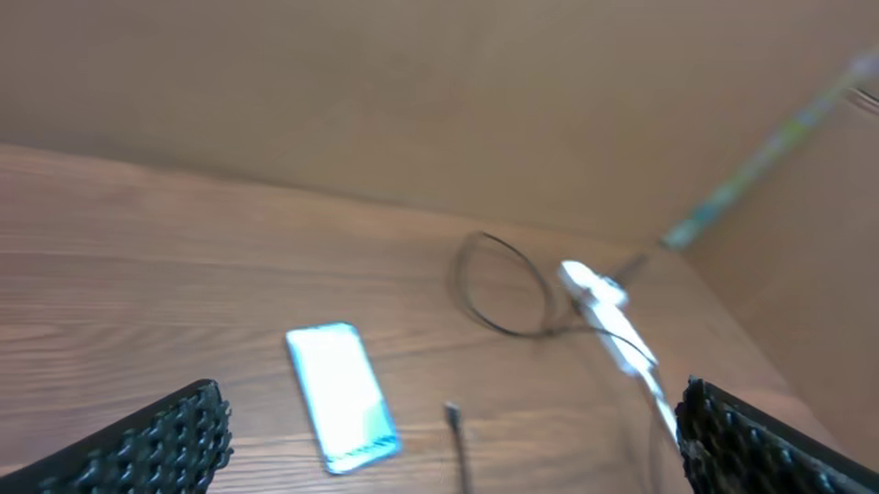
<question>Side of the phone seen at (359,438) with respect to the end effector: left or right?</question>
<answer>left</answer>
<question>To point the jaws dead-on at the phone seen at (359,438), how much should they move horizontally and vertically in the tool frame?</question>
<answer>79 mm left / 286 mm down</answer>
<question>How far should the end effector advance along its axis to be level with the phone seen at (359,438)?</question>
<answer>237 mm</answer>
